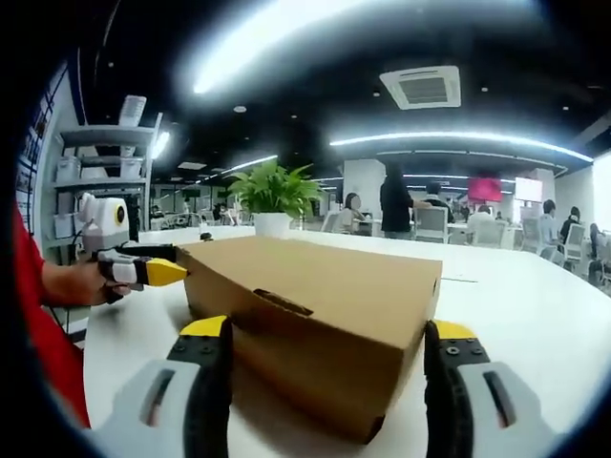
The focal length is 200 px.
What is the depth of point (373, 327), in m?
0.073
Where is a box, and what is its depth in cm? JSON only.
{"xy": [329, 319], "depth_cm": 8.0}
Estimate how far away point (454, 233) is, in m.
2.355
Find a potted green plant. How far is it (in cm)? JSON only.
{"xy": [274, 195], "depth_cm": 72.2}
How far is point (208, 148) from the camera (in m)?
4.005
